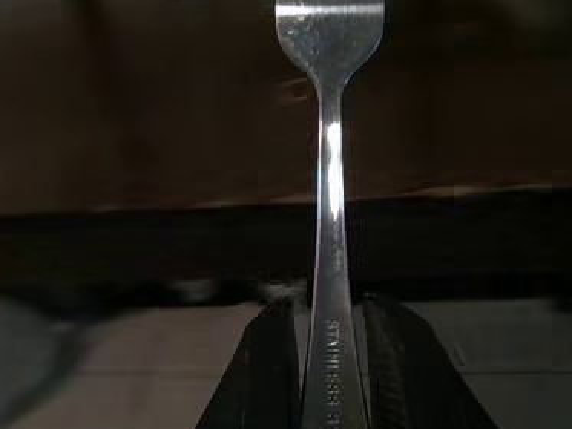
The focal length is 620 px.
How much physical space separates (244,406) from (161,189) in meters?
0.278

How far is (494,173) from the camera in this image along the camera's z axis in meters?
0.314

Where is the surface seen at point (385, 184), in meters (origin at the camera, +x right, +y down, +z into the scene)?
(0.049, -0.014, 0.317)

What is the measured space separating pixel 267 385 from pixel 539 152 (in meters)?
0.282

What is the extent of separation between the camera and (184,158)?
0.375m

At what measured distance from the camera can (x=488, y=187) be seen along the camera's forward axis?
0.997ft

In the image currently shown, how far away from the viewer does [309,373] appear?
0.094m

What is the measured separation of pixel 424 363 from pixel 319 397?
0.61 inches

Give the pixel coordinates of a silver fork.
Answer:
(332, 166)

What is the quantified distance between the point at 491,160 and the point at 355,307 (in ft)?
0.778

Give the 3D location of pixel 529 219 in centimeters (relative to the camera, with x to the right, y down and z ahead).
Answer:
(11.7, 0.3, 30.9)

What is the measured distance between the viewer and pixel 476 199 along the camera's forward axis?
304mm

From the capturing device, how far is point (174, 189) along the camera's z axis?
34.3 cm

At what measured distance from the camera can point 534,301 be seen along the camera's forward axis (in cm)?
118.5

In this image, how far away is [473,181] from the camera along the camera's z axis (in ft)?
1.020
